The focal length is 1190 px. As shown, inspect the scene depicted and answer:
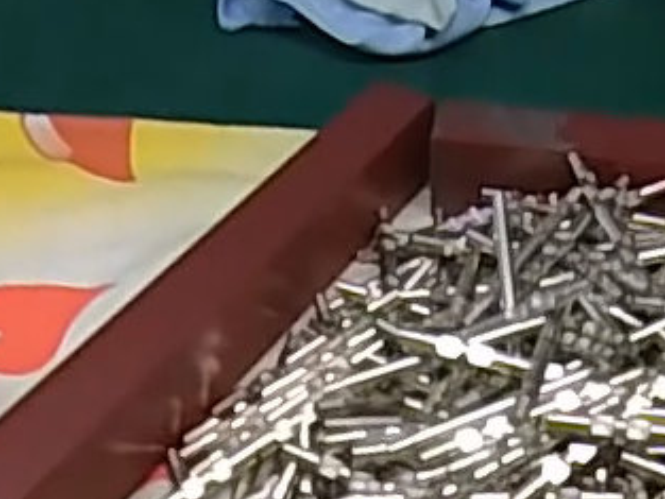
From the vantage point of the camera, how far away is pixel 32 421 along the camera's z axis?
0.340 meters

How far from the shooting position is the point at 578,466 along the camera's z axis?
1.031ft

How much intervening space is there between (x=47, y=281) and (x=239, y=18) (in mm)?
171

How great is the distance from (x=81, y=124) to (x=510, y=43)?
0.191m

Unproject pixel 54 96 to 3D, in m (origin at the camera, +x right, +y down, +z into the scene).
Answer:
(-0.172, -0.096, 0.760)

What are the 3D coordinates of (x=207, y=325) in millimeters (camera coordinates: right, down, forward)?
(-39, 24, 384)

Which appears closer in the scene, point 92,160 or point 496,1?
point 92,160

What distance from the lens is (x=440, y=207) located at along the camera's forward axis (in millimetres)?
432

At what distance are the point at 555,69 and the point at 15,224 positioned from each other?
237mm

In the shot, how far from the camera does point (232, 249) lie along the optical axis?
39.1 cm

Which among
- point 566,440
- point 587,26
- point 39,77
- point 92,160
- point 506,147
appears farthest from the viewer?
point 39,77

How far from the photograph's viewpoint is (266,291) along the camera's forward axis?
402 mm

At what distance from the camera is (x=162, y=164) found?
47.8 cm

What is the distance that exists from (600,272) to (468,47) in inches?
7.30

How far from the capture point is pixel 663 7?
0.552 meters

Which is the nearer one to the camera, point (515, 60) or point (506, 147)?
point (506, 147)

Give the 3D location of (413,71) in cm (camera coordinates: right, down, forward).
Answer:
(3.5, -7.9, 52.1)

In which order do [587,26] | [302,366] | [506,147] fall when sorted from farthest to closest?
[587,26]
[506,147]
[302,366]

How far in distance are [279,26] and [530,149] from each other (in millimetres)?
178

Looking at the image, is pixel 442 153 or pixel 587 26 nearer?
pixel 442 153

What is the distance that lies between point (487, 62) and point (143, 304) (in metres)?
0.224

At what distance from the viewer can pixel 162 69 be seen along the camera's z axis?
77.1 cm

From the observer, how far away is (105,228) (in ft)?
1.502
